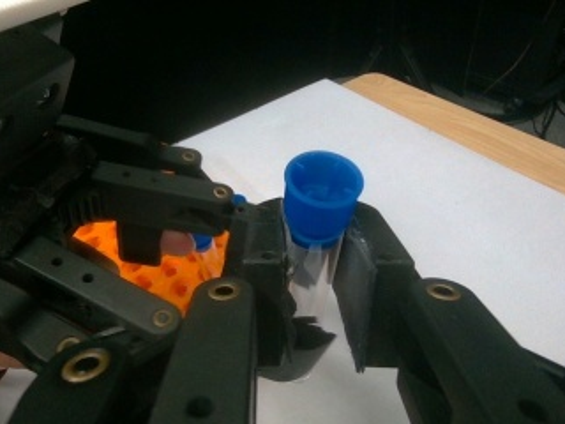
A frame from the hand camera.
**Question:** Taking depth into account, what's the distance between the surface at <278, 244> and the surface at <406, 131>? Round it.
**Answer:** Looks like 43 centimeters.

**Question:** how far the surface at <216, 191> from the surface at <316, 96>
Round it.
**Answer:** My estimate is 45 centimeters.

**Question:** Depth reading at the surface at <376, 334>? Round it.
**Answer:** About 8 centimeters.

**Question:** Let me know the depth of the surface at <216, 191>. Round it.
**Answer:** Around 15 centimeters.

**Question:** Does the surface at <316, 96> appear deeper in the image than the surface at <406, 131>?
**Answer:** Yep

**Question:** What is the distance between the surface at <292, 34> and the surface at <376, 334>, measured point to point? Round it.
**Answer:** About 132 centimeters apart.

